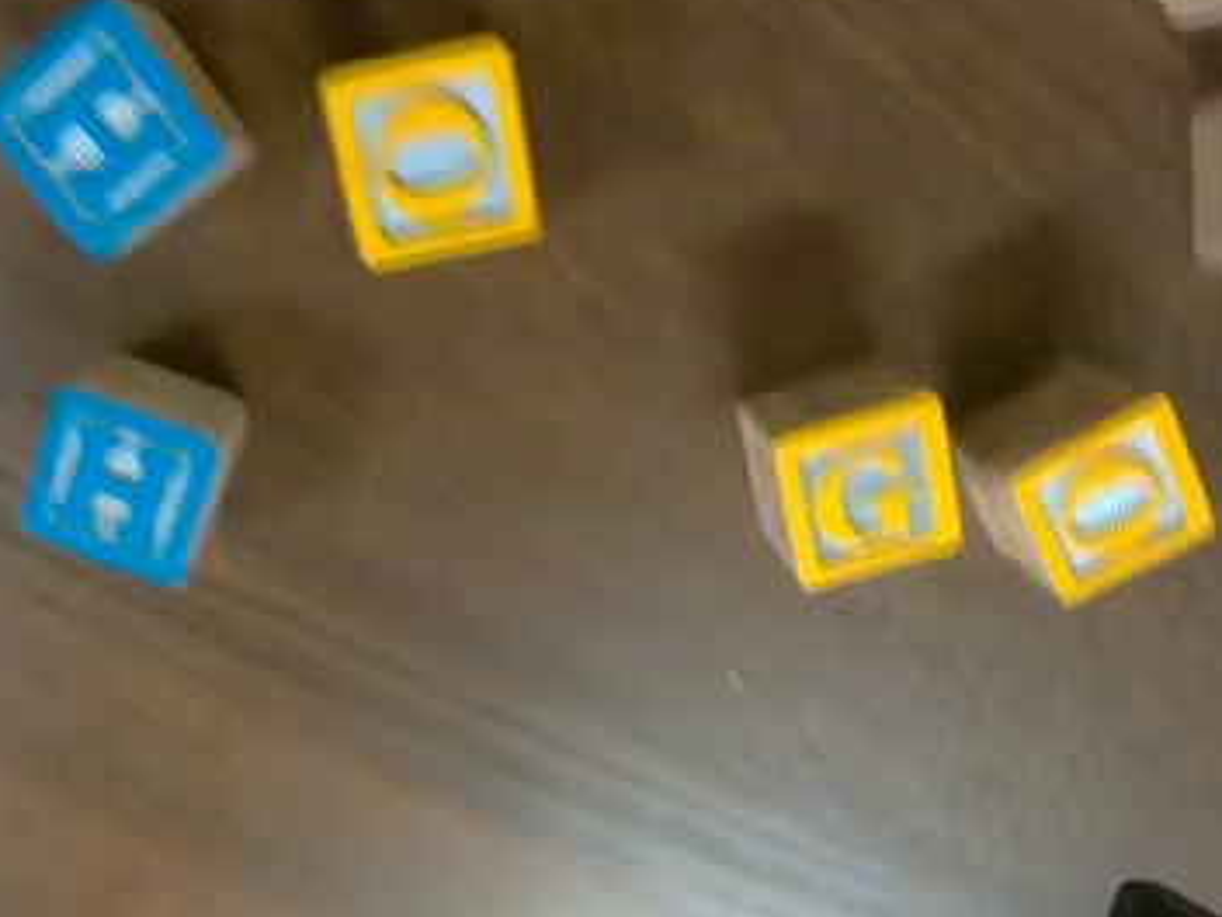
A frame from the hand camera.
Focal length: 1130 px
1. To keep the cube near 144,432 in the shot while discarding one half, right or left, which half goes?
right
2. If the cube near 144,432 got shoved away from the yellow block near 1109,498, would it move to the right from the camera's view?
no
